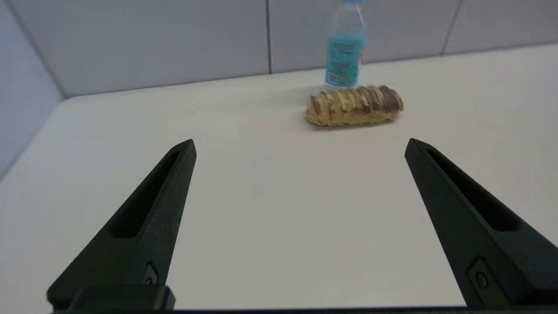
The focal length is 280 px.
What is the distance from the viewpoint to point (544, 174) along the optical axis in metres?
0.363

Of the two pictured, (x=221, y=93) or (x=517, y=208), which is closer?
(x=517, y=208)

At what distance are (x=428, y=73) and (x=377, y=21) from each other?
15.2 cm

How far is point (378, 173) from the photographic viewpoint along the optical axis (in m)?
0.368

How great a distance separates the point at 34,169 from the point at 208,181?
245 millimetres

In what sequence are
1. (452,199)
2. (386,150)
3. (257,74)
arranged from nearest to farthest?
(452,199) < (386,150) < (257,74)

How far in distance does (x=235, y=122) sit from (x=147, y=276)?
15.69 inches

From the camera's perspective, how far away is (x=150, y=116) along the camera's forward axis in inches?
18.65

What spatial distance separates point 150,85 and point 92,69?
0.098 meters

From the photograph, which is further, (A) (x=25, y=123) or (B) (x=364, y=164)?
(A) (x=25, y=123)

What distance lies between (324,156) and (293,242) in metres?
0.142

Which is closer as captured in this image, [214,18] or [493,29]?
[214,18]

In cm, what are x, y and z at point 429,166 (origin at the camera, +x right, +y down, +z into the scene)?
(5.5, 0.2, 10.5)

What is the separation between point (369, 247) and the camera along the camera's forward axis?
0.289 meters

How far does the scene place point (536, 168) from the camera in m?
0.371

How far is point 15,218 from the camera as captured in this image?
32.0 cm

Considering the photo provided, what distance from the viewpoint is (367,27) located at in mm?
566

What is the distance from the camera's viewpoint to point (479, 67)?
0.602m

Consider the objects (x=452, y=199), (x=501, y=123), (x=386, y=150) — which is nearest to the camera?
(x=452, y=199)

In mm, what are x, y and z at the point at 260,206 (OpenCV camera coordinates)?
(-27, 54, 331)

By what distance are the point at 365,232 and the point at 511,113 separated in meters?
0.373

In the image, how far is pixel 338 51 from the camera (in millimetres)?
455

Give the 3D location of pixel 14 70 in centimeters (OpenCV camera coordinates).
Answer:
(-40.2, -13.4, 41.7)
